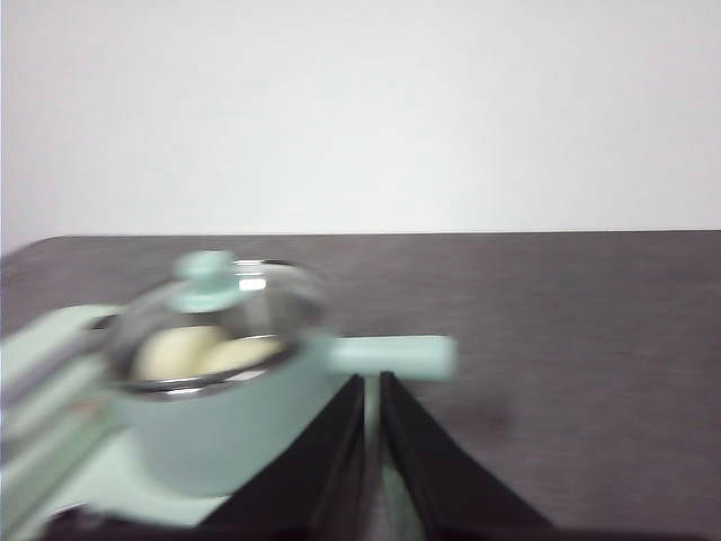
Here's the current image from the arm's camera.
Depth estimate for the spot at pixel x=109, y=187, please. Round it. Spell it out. thirty-seven inches
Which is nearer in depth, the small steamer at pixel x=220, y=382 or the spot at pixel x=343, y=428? the spot at pixel x=343, y=428
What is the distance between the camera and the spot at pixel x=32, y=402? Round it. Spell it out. fourteen inches
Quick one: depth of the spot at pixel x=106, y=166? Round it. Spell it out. thirty-six inches
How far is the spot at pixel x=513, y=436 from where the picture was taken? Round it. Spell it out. sixteen inches
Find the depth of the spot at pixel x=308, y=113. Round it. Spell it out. thirty inches
